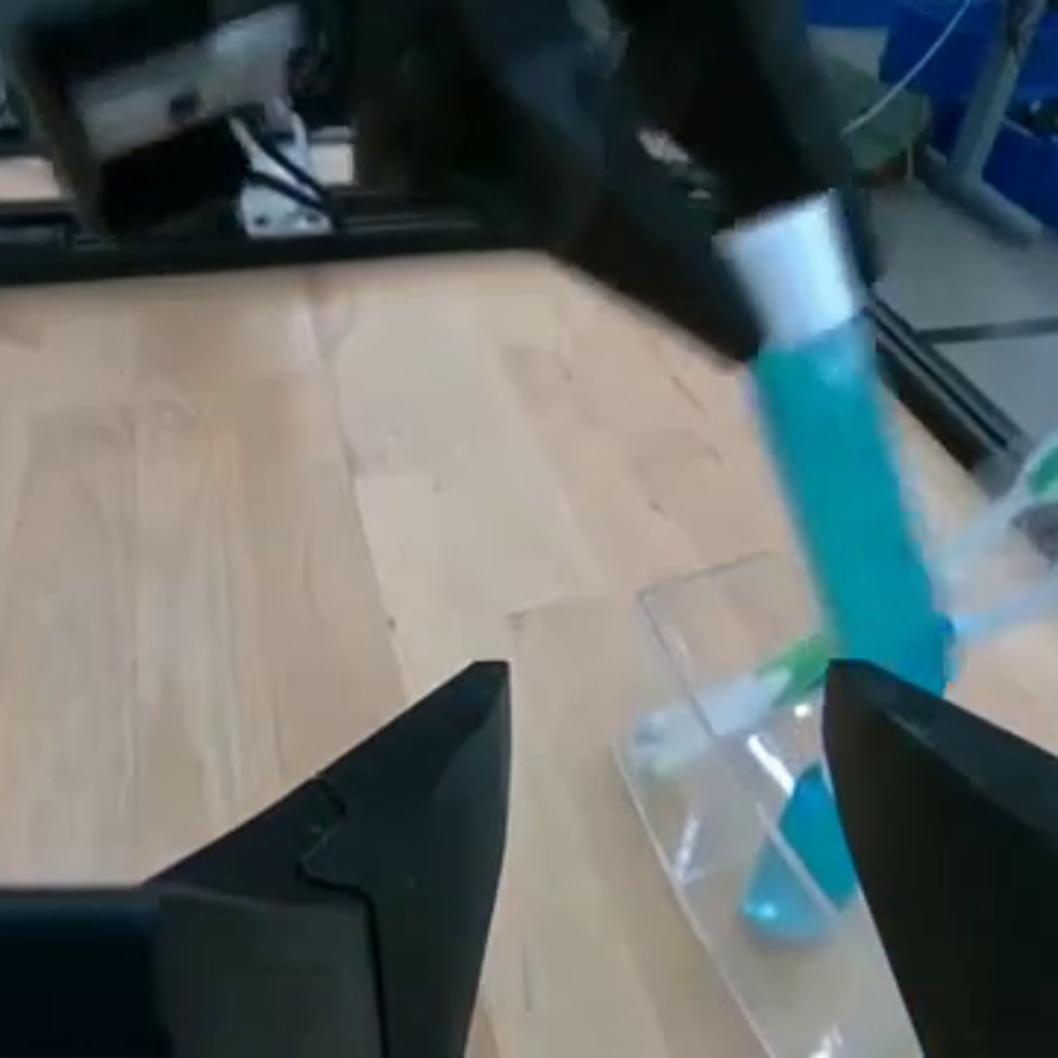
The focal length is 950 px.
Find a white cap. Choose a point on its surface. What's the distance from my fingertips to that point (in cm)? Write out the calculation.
Where the fingertips would meet: pixel (667, 695), depth ≈ 10.9 cm
White cap: pixel (783, 248), depth ≈ 15.5 cm
Forward = object depth − fingertip depth = 15.5 − 10.9 = 4.6 cm
Right of the fingertips ≈ 2.3 cm
Down from the fingertips ≈ -6.5 cm
Straight-line distance = √(forward² + right² + down²) = √(4.6² + 2.3² + (-6.5)²) = 8.3 cm
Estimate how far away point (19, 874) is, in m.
0.29
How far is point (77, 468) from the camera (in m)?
0.43
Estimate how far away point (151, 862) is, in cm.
29.6
